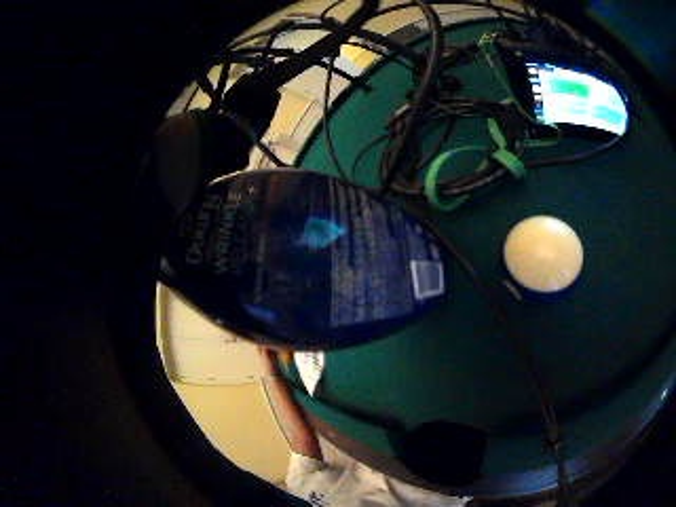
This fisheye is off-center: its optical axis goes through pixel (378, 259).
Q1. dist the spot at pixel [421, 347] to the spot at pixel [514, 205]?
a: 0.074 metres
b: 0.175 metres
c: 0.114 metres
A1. b

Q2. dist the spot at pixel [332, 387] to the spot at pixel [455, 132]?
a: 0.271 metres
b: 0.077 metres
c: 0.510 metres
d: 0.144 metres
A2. c

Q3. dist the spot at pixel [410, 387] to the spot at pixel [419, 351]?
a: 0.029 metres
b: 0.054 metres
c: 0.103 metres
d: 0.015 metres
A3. b

